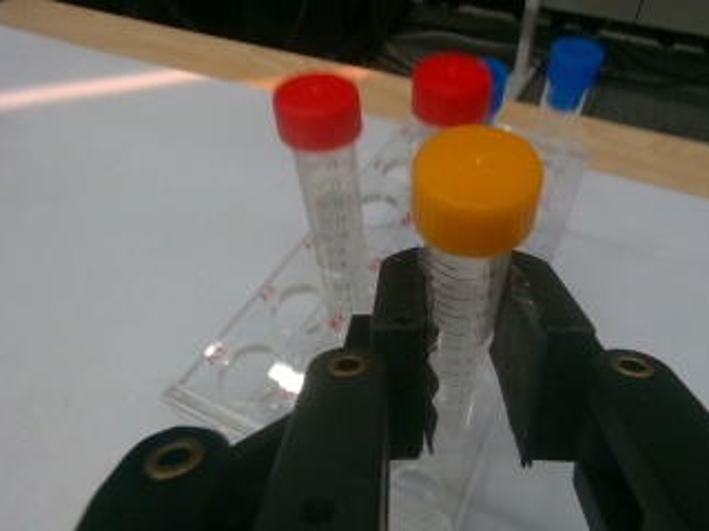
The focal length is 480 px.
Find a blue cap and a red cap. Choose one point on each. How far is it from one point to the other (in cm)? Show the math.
Blue cap: at (574, 60), depth ≈ 15.1 cm
Red cap: at (317, 111), depth ≈ 11.0 cm
Gap in the image plane ≈ 7.9 cm
Depth gap = 15.1 − 11.0 = 4.1 cm
Straight-line distance = √(gap in the image plane² + depth gap²) = √(7.9² + 4.1²) = 8.9 cm
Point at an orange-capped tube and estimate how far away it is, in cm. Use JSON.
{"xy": [477, 164], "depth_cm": 6.1}
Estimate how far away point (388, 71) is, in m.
1.674
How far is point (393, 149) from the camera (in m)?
0.197
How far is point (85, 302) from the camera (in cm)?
23.0
